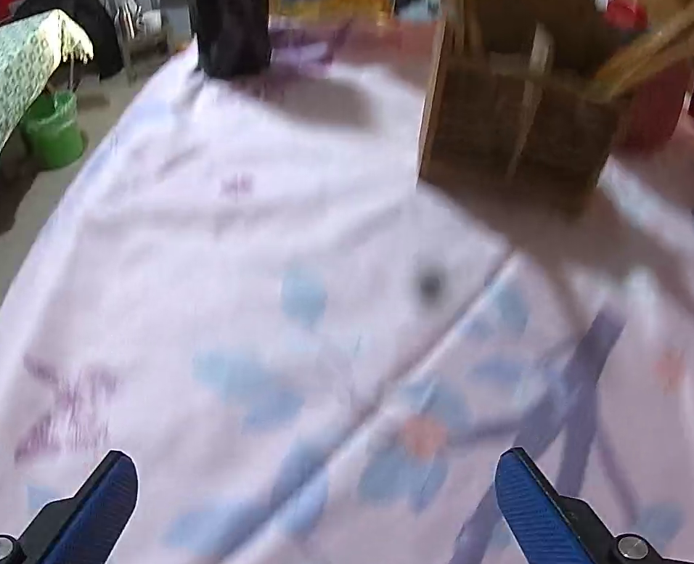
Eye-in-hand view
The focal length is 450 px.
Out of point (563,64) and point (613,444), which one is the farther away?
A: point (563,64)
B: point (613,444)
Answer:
A: point (563,64)
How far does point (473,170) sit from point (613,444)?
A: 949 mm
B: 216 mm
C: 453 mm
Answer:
B: 216 mm
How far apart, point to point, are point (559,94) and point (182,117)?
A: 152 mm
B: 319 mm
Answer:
B: 319 mm
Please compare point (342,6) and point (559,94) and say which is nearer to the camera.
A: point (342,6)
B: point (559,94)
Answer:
B: point (559,94)
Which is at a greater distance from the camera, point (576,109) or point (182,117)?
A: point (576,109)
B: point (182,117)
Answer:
B: point (182,117)
